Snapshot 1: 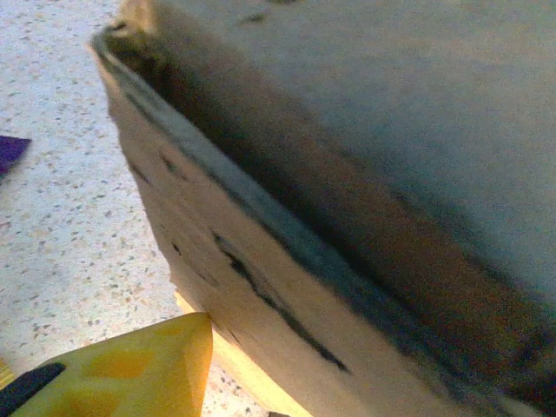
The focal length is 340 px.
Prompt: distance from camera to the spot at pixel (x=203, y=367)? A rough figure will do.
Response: 84 mm

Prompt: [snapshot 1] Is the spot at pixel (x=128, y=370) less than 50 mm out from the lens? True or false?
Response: False

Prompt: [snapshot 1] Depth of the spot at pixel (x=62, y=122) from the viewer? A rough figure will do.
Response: 199 mm

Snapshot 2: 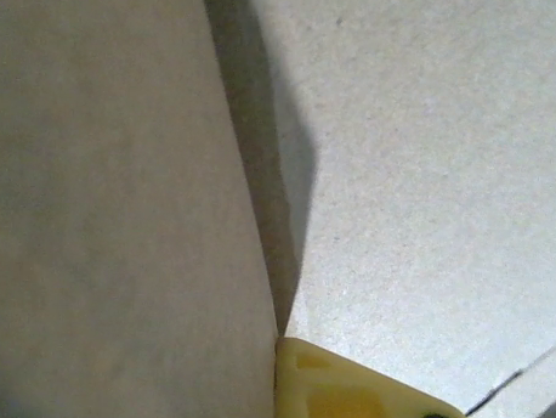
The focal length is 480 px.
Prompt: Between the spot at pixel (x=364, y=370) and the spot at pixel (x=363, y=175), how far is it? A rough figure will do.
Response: 45 mm

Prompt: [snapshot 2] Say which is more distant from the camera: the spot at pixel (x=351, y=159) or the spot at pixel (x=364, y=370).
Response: The spot at pixel (x=351, y=159)

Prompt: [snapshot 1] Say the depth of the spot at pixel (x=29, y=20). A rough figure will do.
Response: 224 mm

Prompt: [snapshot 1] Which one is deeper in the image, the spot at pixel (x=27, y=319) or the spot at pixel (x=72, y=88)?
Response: The spot at pixel (x=72, y=88)

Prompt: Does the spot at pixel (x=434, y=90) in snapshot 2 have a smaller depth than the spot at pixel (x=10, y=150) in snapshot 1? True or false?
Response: True

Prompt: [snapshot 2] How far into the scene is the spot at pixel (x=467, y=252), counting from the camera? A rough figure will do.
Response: 147 mm

